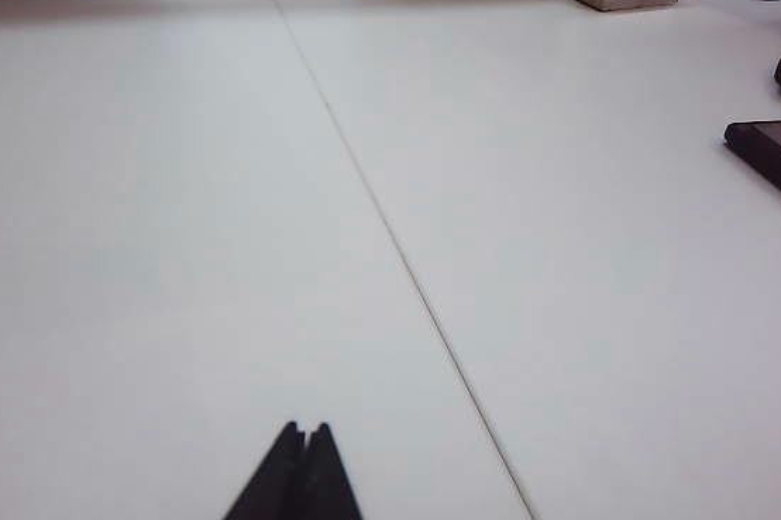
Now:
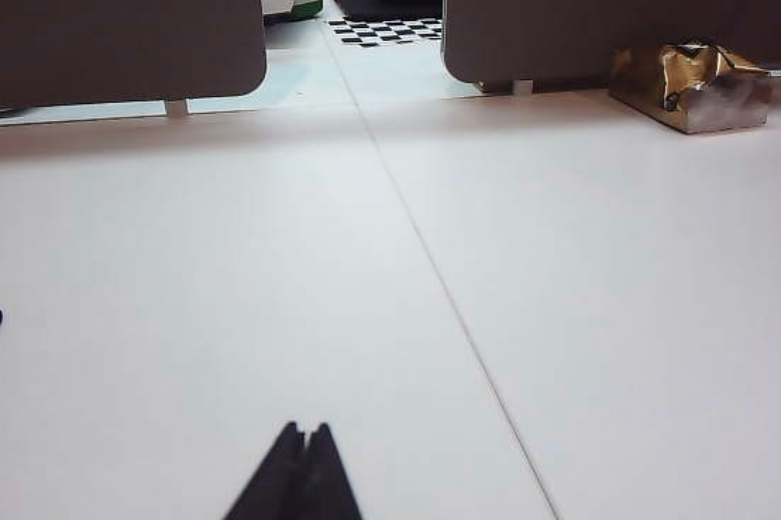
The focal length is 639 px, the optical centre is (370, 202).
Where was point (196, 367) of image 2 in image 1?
[83, 244]
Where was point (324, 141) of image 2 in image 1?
[228, 14]
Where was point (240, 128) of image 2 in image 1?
[133, 0]
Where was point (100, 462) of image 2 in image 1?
out of view
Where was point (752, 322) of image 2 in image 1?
[652, 186]
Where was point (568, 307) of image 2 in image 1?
[478, 177]
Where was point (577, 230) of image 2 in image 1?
[490, 103]
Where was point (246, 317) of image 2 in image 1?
[139, 193]
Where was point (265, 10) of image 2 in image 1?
out of view
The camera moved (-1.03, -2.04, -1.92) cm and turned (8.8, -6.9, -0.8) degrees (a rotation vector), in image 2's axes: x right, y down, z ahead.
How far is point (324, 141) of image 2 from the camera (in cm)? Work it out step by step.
In image 1: (228, 14)
Lens distortion: small
With the camera's turn undone = (228, 14) rotated by (-8.8, 6.9, 0.8) degrees = (312, 118)
Shift in y = 118 - 141 = -23 px
Pixels from centre = 118 - 202 = -84 px
Depth = (focal length * move down - pixels from centre * move ahead) / shift = (639 * (-2.04) - (-84) * (-1.92)) / (-23) = (-1303.56 - 161.28) / (-23) = -1464.84 / (-23) = 63.7 cm
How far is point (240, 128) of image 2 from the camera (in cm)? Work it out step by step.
In image 1: (133, 0)
Lens distortion: small
With the camera's turn undone = (133, 0) rotated by (-8.8, 6.9, 0.8) degrees = (226, 106)
Shift in y = 106 - 128 = -22 px
Pixels from centre = 106 - 202 = -96 px
Depth = (focal length * move down - pixels from centre * move ahead) / shift = (639 * (-2.04) - (-96) * (-1.92)) / (-22) = (-1303.56 - 184.32) / (-22) = -1487.88 / (-22) = 67.6 cm
